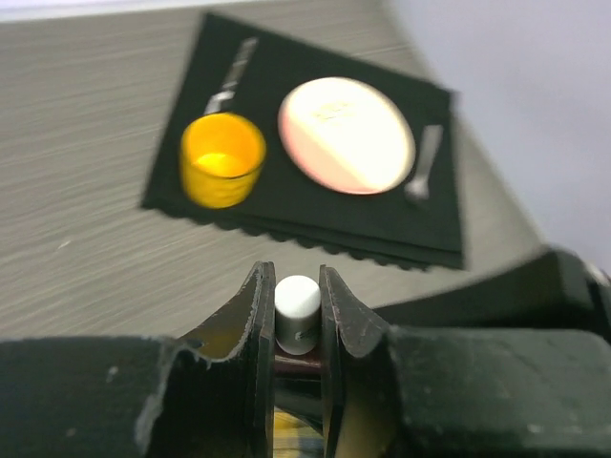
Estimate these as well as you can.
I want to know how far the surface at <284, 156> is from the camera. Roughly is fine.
~0.53 m
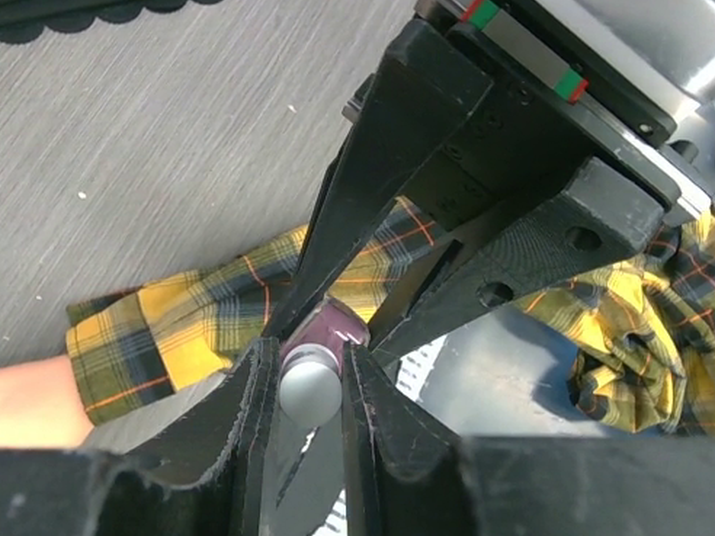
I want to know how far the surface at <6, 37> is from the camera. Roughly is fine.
~0.40 m
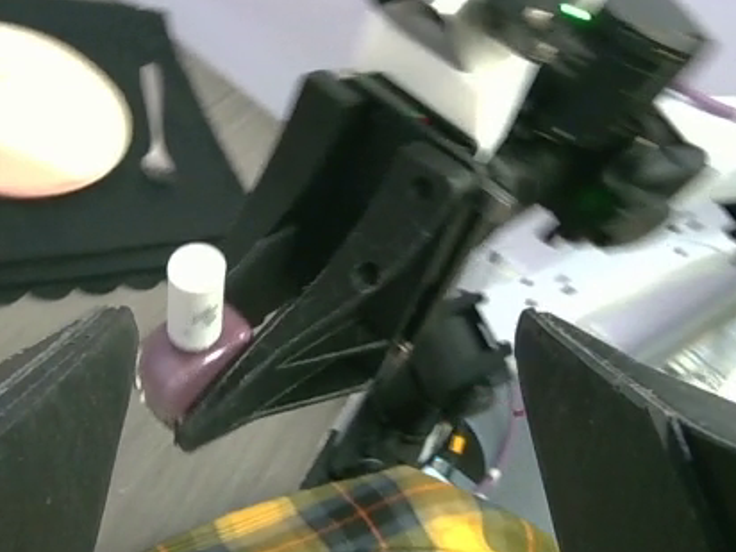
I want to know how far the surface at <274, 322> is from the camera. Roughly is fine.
~0.22 m
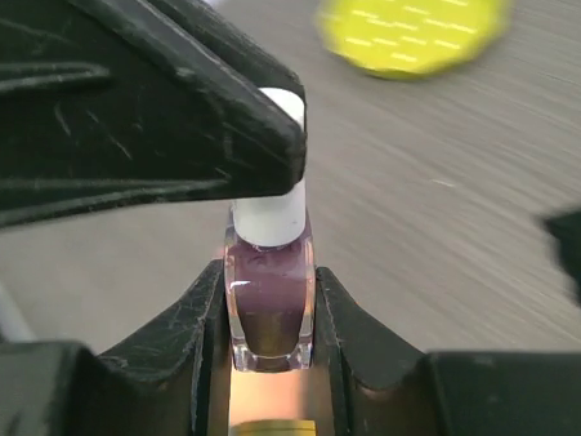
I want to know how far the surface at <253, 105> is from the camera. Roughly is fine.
~0.09 m
